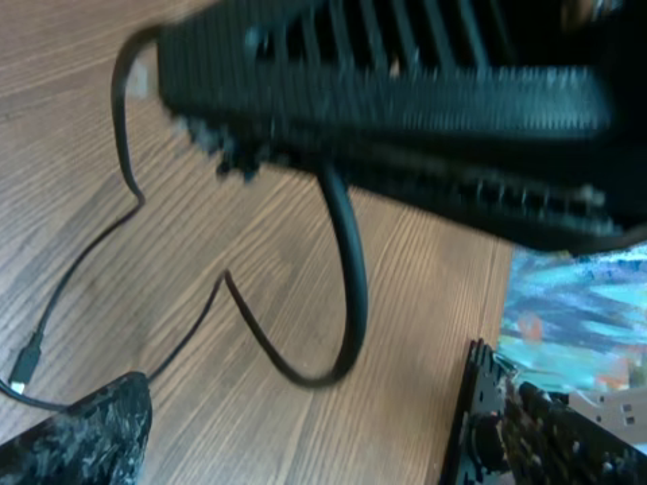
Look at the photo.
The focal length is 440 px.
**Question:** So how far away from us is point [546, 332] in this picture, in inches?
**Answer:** 44 inches

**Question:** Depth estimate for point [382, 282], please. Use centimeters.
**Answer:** 58 centimeters

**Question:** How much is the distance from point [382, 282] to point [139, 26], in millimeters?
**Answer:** 414 millimeters

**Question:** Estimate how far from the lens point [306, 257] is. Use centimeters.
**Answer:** 51 centimeters

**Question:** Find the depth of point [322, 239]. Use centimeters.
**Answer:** 54 centimeters

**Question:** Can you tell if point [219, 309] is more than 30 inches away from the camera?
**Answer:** No

